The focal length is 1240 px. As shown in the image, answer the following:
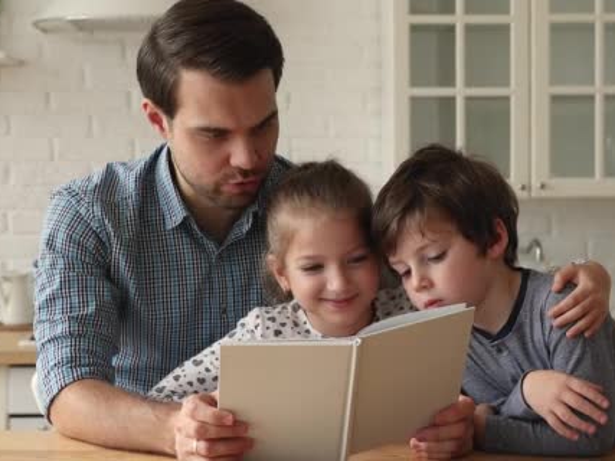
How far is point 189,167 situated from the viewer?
2.26 meters

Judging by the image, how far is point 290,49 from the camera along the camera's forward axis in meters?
4.23

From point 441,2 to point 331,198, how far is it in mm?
2028

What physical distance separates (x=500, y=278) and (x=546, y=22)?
2.12 metres

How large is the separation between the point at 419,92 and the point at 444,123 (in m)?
0.13

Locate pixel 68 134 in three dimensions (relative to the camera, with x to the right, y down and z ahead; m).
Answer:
(-0.81, -0.33, 4.22)

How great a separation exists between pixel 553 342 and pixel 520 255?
2333mm

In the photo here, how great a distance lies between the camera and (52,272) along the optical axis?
2.18 metres

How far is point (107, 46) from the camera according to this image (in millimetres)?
4222

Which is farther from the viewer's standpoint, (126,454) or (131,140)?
(131,140)

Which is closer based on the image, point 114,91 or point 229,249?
point 229,249

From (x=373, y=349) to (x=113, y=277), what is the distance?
0.86 metres

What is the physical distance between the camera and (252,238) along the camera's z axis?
2407 millimetres

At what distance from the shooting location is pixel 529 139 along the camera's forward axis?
391 centimetres

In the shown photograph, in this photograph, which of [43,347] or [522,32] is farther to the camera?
[522,32]

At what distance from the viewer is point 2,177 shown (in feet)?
13.8

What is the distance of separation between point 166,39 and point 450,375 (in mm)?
907

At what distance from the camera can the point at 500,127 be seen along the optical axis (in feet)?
12.9

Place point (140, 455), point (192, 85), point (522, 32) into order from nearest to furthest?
point (140, 455) < point (192, 85) < point (522, 32)

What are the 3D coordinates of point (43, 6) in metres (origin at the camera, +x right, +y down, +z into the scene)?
(-0.89, -0.76, 4.22)

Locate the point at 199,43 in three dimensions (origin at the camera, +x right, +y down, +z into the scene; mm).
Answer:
(-193, -332, 2214)

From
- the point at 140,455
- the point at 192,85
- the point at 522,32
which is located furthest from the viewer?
the point at 522,32

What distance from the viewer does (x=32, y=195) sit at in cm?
422
